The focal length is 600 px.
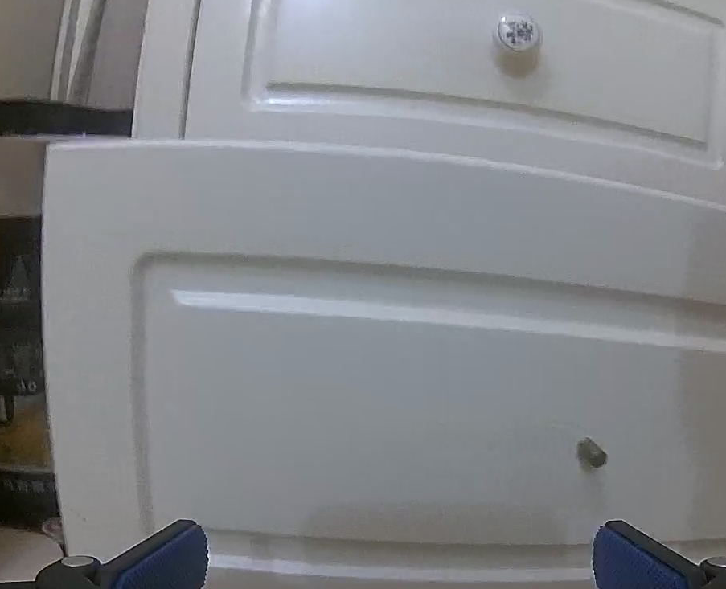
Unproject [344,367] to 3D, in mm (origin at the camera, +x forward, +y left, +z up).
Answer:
(193, 6, -24)

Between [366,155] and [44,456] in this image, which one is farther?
[44,456]

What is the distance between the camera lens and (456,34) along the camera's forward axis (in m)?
0.347

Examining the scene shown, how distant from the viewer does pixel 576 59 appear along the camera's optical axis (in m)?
0.348

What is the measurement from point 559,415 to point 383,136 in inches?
8.50

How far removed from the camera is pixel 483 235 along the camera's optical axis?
18.8 cm

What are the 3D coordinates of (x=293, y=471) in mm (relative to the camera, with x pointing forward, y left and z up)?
(199, 24, -60)

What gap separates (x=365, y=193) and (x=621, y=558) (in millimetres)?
127

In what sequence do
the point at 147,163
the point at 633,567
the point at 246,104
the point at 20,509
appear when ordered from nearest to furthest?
the point at 633,567
the point at 147,163
the point at 246,104
the point at 20,509

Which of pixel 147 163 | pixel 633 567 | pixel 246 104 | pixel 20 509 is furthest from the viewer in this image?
pixel 20 509

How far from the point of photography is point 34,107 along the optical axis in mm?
429

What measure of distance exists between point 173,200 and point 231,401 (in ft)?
0.226

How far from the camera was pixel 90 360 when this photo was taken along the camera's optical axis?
192mm

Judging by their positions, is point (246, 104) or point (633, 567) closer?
point (633, 567)

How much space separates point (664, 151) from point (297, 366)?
0.980 feet

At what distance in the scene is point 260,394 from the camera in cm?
19.5

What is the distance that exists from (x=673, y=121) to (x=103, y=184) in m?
0.345

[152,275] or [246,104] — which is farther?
[246,104]

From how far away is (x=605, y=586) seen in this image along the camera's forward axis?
12.0cm

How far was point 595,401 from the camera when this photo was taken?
196mm

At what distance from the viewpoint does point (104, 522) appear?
0.659 feet

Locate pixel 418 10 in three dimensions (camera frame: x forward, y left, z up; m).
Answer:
(0.345, -0.032, 0.178)

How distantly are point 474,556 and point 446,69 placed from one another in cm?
27.7
